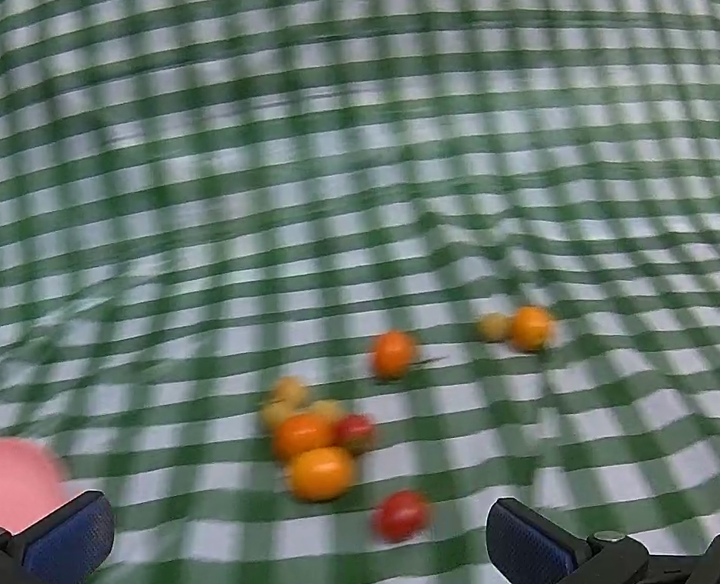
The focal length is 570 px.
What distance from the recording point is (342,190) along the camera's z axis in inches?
28.62

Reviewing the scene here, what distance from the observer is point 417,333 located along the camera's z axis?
2.003ft

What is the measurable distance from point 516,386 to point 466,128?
371 mm

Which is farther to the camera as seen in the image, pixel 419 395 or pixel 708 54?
pixel 708 54

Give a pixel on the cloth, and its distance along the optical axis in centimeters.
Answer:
(384, 159), 72.5 centimeters

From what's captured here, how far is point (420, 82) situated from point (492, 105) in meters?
0.101

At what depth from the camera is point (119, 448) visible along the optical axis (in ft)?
1.622

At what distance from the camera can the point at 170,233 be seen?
0.705 m

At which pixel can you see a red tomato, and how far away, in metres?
[401,515], 0.371 metres

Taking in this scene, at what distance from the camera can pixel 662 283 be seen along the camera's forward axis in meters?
0.637

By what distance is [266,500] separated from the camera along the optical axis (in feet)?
1.380

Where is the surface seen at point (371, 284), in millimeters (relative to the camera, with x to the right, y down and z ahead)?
(14, -9, 677)

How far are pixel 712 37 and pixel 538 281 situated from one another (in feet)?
1.791

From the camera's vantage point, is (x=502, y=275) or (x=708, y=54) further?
(x=708, y=54)

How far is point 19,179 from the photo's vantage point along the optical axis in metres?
0.661

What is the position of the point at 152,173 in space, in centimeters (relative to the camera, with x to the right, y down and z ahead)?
(-25.8, -15.6, 68.5)

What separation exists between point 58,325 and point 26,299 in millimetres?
63

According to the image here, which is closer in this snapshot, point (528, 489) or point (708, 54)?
point (528, 489)

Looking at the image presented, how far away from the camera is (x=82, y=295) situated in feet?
2.221
